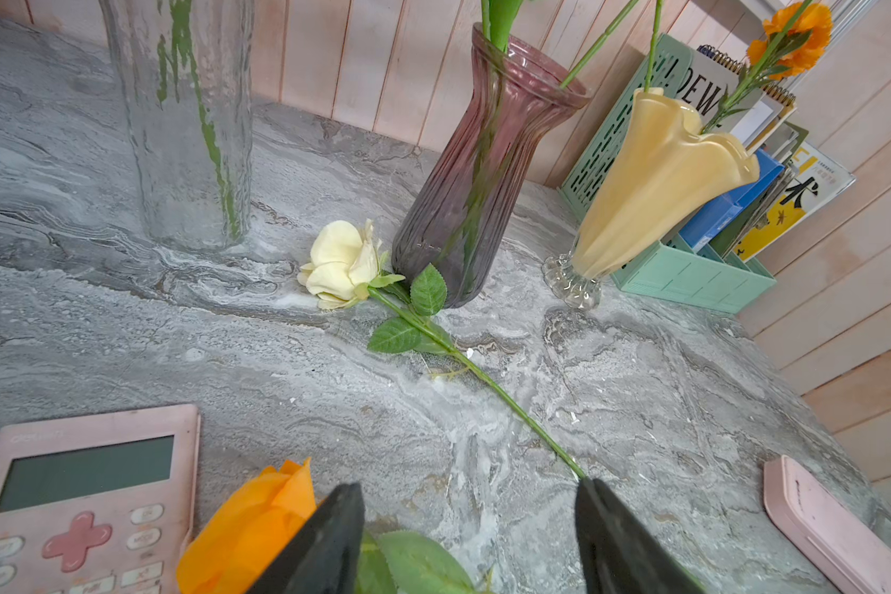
<question>Would a straight-line move of 10cm from the gripper's fingertips be enough to reach the pink calculator @ (83, 505)?
Options: No | Yes</question>
<answer>No</answer>
<question>Direction check: does moving the pink calculator @ (83, 505) to the orange rose @ (267, 510) mean going left or right in the image?
Options: left | right</question>
<answer>right</answer>
<question>Relative to the pink calculator @ (83, 505), which way is the green stem @ (380, 295) in the photo: right or left?
Options: right | left</question>
<answer>right</answer>
<question>For moving the green stem @ (380, 295) to the orange rose @ (267, 510), state the direction in the image: up or down.
Options: down | up</question>
<answer>down</answer>
